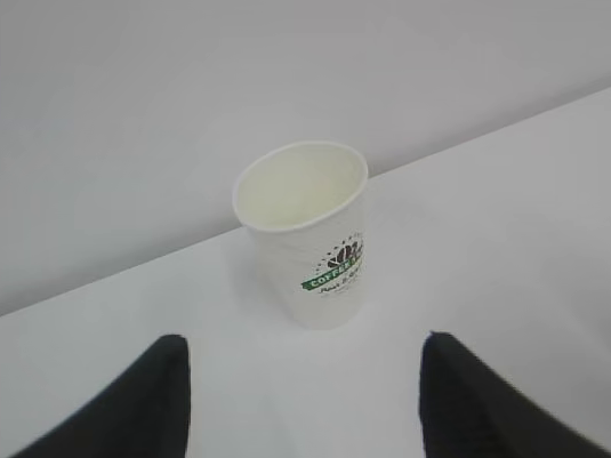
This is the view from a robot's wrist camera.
Give me the longest visible dimension of the paper cup at 305,234.
12.5 centimeters
